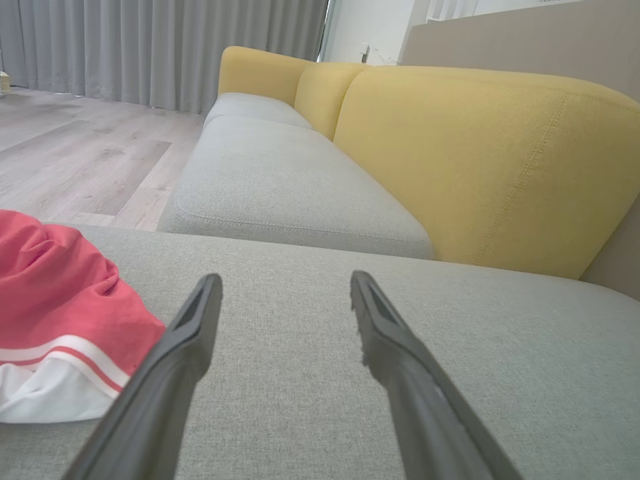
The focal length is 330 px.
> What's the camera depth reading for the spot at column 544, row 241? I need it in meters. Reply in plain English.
I'd estimate 0.667 meters.
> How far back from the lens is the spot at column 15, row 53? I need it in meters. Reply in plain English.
It's roughly 2.699 meters from the lens.
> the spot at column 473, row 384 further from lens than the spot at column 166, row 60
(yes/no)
no
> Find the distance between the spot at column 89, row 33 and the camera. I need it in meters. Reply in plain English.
Roughly 2.802 meters from the viewpoint.
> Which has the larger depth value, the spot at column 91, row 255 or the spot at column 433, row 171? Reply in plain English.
My answer is the spot at column 433, row 171.
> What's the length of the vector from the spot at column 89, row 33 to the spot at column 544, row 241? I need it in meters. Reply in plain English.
It's about 3.851 meters.
